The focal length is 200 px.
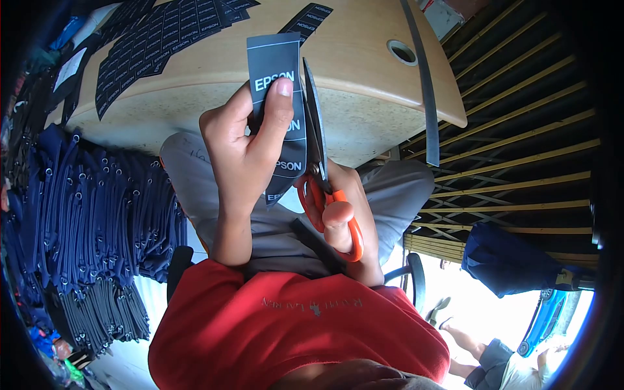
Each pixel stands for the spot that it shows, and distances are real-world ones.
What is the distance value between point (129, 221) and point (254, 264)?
1.844 ft

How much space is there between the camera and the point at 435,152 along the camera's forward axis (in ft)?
0.823

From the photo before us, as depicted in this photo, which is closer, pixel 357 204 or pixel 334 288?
pixel 357 204

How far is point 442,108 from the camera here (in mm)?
263

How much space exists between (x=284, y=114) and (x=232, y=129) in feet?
0.122

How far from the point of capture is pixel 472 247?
0.439 metres

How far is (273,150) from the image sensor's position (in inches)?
5.61

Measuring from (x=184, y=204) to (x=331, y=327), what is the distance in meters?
0.396

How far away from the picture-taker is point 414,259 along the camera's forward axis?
17.11 inches

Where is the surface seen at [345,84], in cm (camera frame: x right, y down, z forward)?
(6.4, -16.1, 25.0)

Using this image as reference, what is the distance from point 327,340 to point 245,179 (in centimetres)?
21.0

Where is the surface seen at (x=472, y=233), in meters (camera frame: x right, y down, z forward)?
(0.583, 0.123, 0.481)

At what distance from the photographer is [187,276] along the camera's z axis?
28.2 cm

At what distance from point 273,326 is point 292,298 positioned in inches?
3.15

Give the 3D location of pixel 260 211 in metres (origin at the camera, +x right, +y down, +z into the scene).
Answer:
(-0.090, 0.033, 0.437)

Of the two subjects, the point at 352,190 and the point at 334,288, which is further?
the point at 334,288

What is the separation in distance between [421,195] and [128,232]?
965 millimetres

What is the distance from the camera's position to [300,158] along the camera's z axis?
6.82 inches

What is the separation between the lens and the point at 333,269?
1.293ft

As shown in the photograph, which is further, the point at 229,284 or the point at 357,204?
the point at 229,284

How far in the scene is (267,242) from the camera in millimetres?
396
